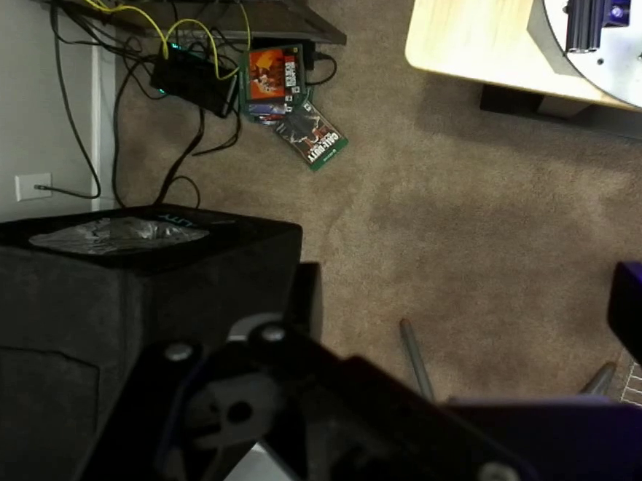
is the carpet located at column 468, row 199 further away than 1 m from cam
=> yep
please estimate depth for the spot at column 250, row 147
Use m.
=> 1.679 m
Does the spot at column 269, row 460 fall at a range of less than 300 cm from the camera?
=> yep
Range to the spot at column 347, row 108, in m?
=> 1.563 m
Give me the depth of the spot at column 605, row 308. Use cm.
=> 141.1 cm
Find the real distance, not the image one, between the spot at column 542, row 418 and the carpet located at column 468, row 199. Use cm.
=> 145.6 cm
